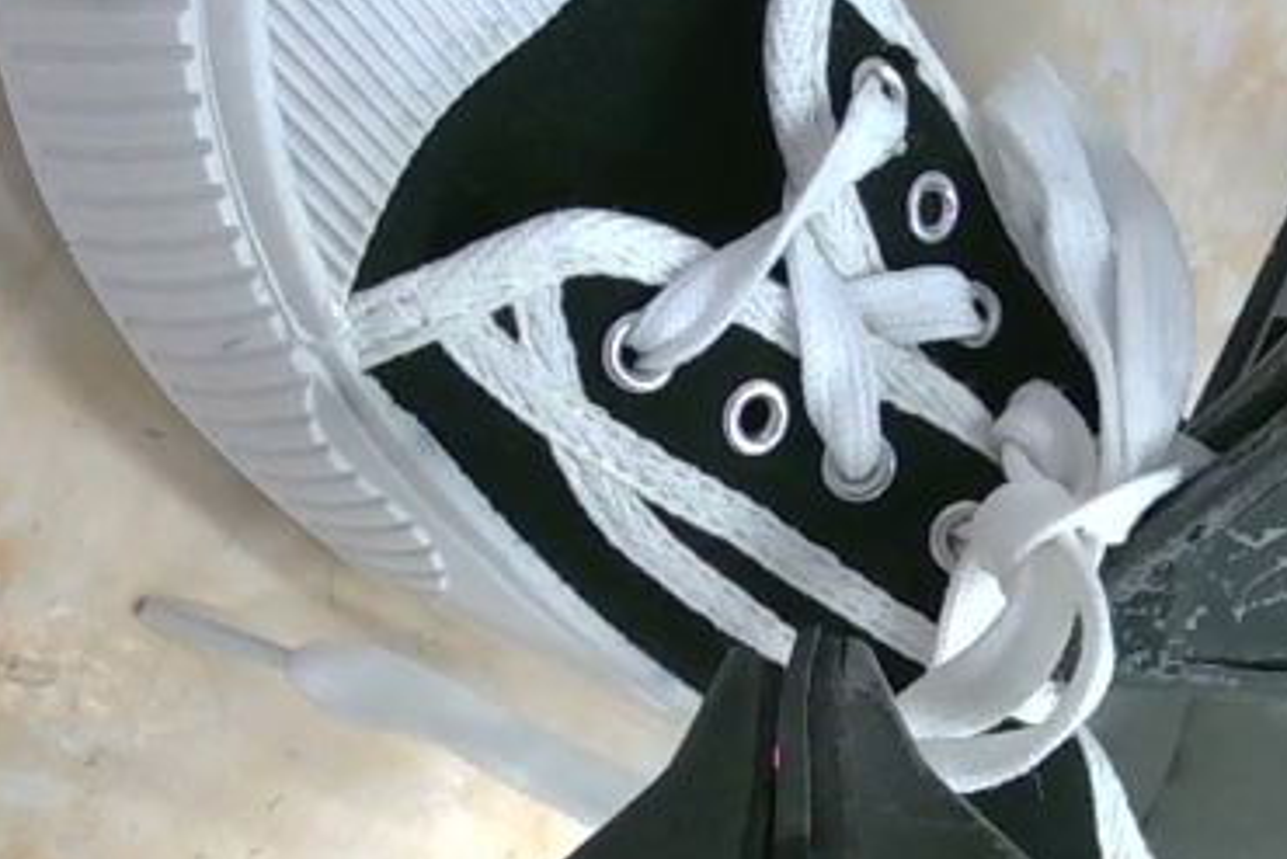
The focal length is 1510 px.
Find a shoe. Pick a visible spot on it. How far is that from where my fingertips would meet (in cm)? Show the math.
Where the fingertips would meet: at (804, 679), depth: about 14.9 cm
Shoe: at (673, 328), depth: about 16.4 cm
Ahead = object depth - fingertip depth = 16.4 - 14.9 = 1.5 cm
Right of the fingertips: about -1.4 cm
Down from the fingertips: about -3.6 cm
Distance = sqrt(ahead^2 + right^2 + down^2) = sqrt(1.5^2 + (-1.4)^2 + (-3.6)^2) = 4.1 cm
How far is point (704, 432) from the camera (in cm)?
17.0
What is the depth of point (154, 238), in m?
0.146
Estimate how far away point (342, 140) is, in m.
0.142
